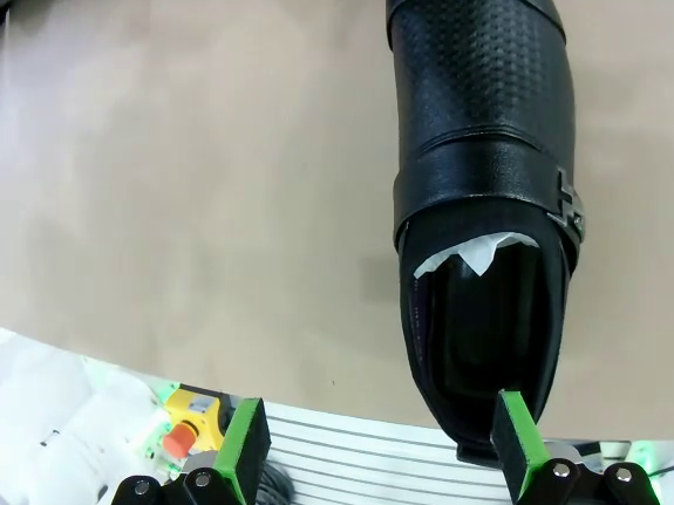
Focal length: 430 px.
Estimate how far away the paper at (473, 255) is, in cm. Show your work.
Real size ≈ 1.2 cm
Opposite edges: (467, 240), (481, 275)
Apparent size = √((481 − 467)² + (275 − 240)²) = 38 px
Distance from the camera = focal length × real size ÷ apparent size = 430 × 1.2 ÷ 38 = 13.6 cm
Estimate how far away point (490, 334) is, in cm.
16.4
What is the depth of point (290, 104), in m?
0.229
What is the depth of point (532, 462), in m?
0.103
